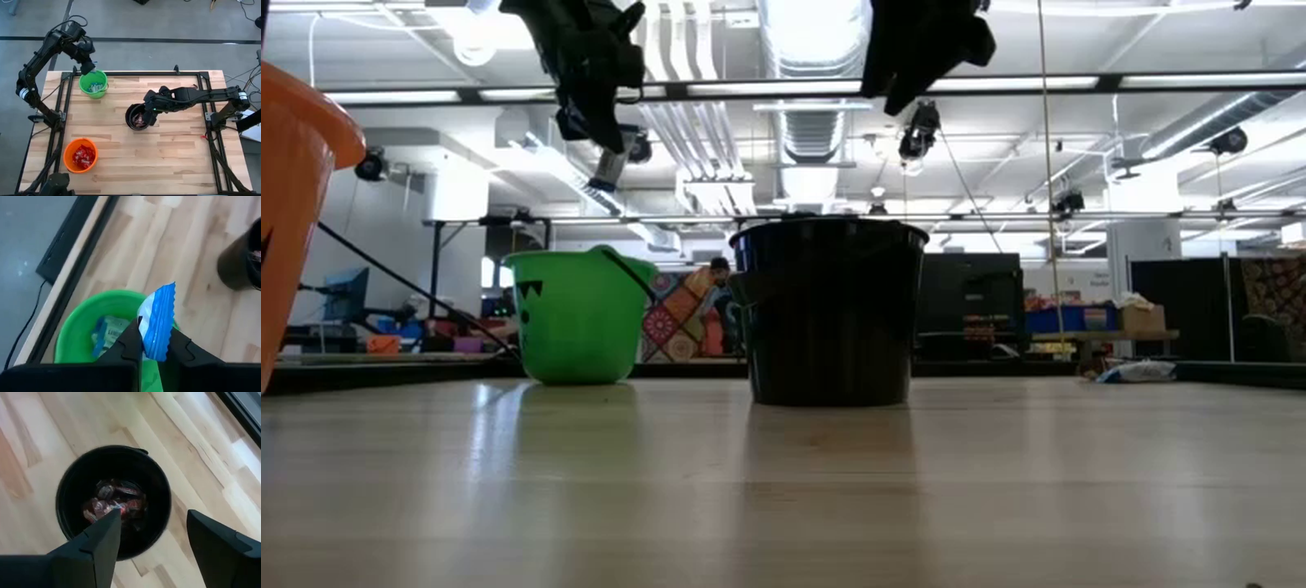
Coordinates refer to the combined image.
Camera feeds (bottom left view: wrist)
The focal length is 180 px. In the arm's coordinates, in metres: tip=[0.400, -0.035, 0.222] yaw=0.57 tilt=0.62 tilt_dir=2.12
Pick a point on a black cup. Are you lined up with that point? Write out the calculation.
Black cup: pixel (70, 484)
Where the gripper would land if lowered vertically: (147, 528)
Offset right in the image: about -0.106 m
Offset up in the image: about 0.057 m
Image right, in the arm's axes = (cos(yaw), sin(yaw)) = (cos(0.57), sin(0.57)) = (0.842, 0.540)
Image up, in the arm's axes = (-sin(yaw), cos(yaw)) = (-0.540, 0.842)
Move = offset right * image right + offset up * image up = -0.106 * (0.842, 0.540) + 0.057 * (-0.540, 0.842) = (-0.120, -0.009) m
Goal = tip + move = (0.400, -0.035) + (-0.120, -0.009) = (0.280, -0.044) m
Length of the move = sqrt((-0.120)^2 + (-0.009)^2) = 0.120 m
Lined up (within 0.02 m)? 0.120 >= 0.02, so no
